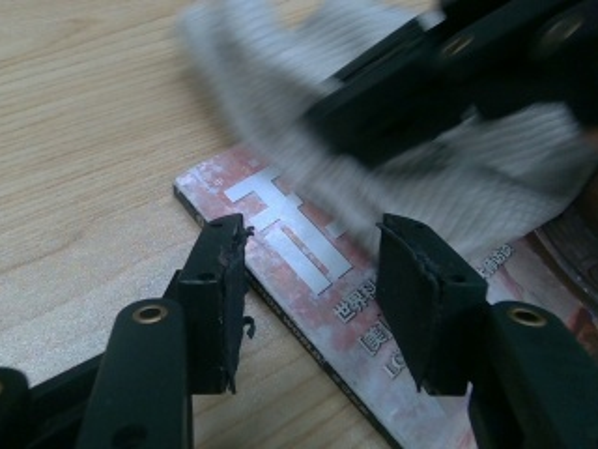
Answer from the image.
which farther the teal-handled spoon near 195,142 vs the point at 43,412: No teal-handled spoon visible
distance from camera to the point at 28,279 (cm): 9.9
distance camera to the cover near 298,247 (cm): 11.5
